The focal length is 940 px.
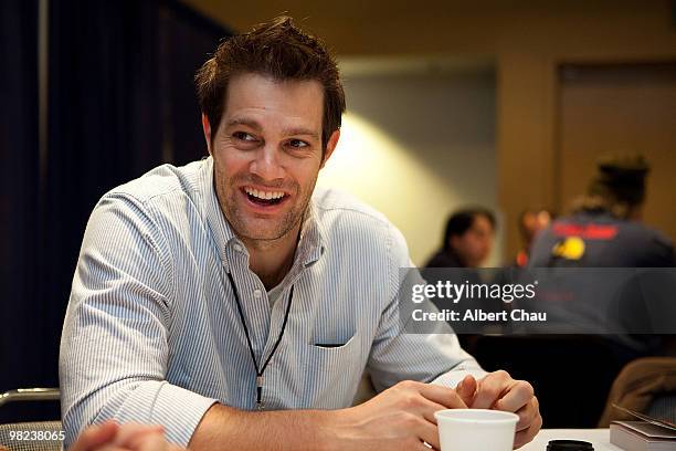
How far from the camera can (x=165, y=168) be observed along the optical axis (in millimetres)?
1635

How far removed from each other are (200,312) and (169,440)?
1.16 ft

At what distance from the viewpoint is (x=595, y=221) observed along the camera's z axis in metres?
3.11

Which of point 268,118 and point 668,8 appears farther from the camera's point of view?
point 668,8

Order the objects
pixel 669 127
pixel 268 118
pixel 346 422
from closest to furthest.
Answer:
pixel 346 422 < pixel 268 118 < pixel 669 127

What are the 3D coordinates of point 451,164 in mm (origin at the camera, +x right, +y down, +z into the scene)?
(851, -461, 7031)

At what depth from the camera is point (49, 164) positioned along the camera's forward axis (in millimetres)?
3775

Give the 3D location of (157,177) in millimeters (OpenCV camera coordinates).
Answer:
(-307, -82, 1590)

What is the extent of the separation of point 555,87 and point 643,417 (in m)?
4.98

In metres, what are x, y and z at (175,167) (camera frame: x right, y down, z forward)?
(-0.29, -0.10, 1.65)

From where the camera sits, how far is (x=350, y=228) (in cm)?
171

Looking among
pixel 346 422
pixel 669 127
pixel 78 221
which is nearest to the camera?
pixel 346 422

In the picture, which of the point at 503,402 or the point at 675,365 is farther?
the point at 675,365

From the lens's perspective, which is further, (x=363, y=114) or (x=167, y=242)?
(x=363, y=114)

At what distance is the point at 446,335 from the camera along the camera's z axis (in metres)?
1.61

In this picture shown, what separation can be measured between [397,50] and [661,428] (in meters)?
5.20

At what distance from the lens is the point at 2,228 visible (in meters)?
3.34

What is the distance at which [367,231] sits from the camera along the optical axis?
171 centimetres

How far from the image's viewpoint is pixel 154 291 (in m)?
1.38

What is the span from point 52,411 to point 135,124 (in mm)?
1535

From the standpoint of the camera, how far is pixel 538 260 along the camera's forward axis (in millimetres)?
2949

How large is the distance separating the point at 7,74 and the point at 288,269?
7.07 feet

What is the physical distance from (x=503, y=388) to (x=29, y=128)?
2.71 metres
